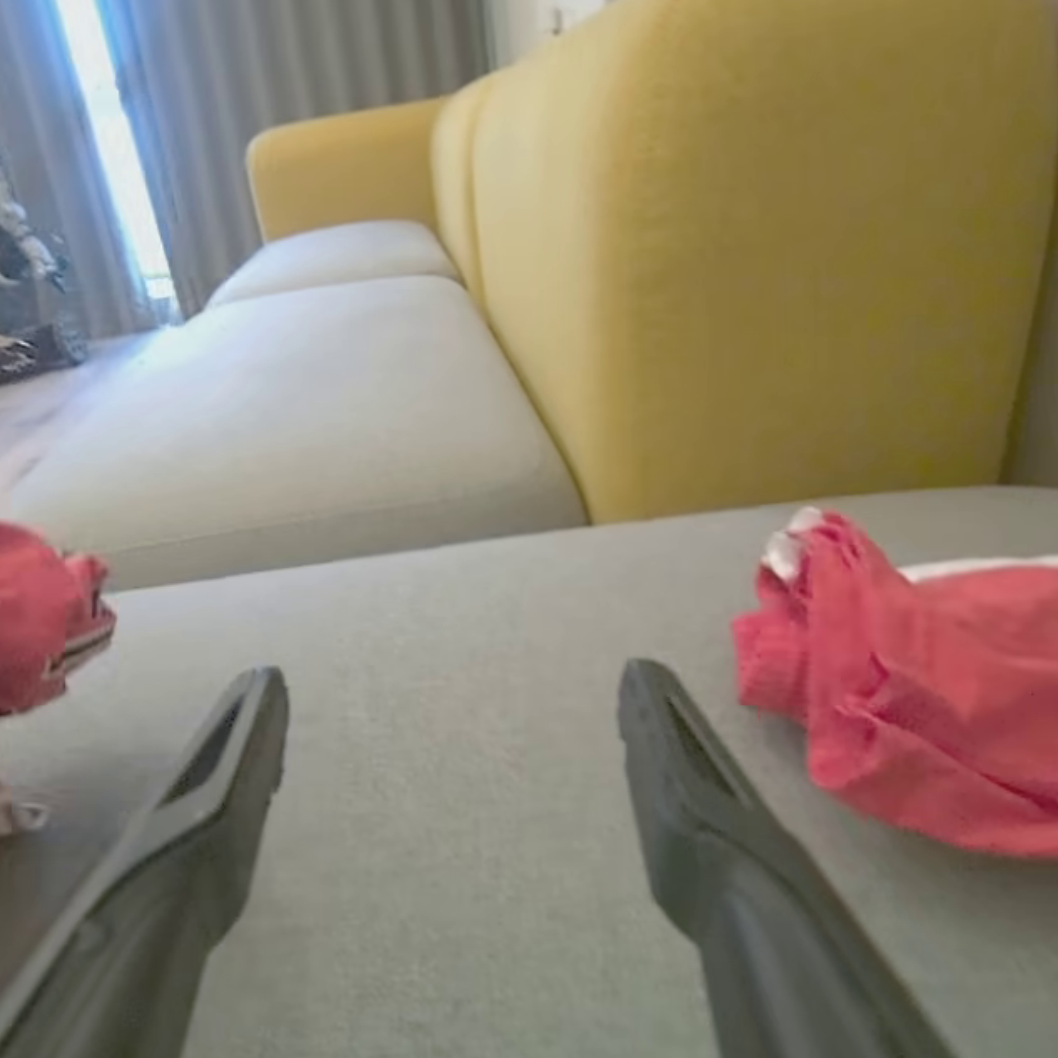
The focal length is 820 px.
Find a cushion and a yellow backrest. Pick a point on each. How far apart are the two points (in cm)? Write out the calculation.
Cushion: pixel (316, 435), depth ≈ 75.9 cm
Yellow backrest: pixel (747, 196), depth ≈ 52.1 cm
Offset across the image ≈ 32.6 cm
Depth offset = 75.9 - 52.1 = 23.8 cm
Distance = √(offset across the image² + depth offset²) = √(32.6² + 23.8²) = 40.4 cm
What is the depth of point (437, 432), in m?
0.756
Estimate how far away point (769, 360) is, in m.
0.571
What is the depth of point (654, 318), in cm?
56.9
